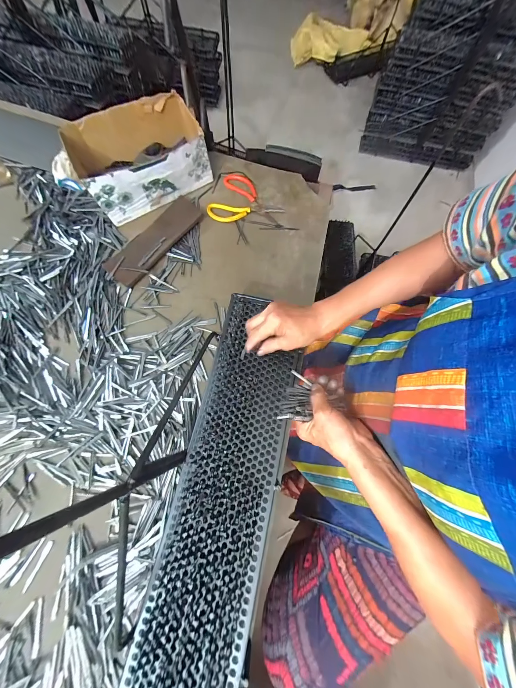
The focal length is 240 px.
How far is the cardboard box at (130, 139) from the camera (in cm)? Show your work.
Opposite edges: (54, 179), (200, 126)
Physical size parallel to the image plane: about 37.8 cm
Apparent size = sqrt((200 - 54)^2 + (179 - 126)^2) = 155 px
Distance from the camera = focal length * physical size / apparent size = 240 * 37.8 / 155 = 58.5 cm
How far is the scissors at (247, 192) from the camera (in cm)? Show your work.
Opposite edges: (208, 204), (283, 213)
Physical size parallel to the image plane: about 19.3 cm
Apparent size = sqrt((283 - 208)^2 + (213 - 204)^2) = 76 px
Distance from the camera = focal length * physical size / apparent size = 240 * 19.3 / 76 = 60.9 cm
